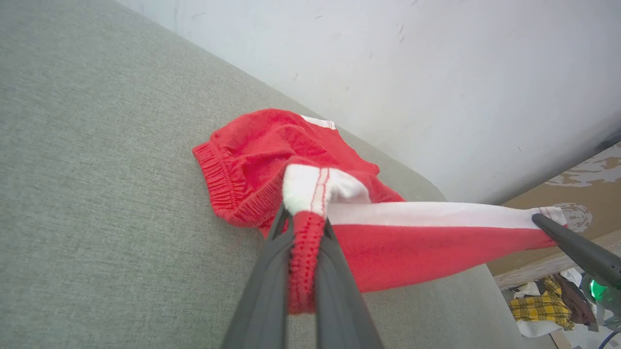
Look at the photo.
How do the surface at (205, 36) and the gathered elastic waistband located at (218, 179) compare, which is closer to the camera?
gathered elastic waistband located at (218, 179)
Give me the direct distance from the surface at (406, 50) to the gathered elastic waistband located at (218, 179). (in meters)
0.539
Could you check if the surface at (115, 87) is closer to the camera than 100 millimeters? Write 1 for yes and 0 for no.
0
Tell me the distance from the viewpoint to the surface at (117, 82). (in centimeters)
21.7
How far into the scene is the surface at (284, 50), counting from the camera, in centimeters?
52.3
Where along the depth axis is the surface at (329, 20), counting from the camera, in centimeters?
48.8
